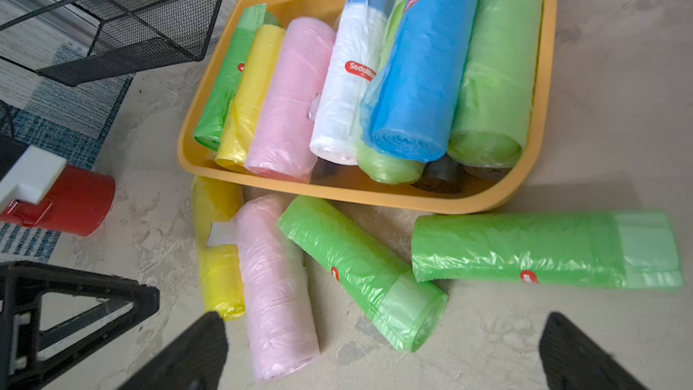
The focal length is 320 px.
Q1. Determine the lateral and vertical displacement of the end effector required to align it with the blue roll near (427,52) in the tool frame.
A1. The gripper should go 2.4 centimeters right and 5.4 centimeters up.

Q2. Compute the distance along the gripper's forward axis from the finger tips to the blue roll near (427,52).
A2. 12.4 centimeters forward.

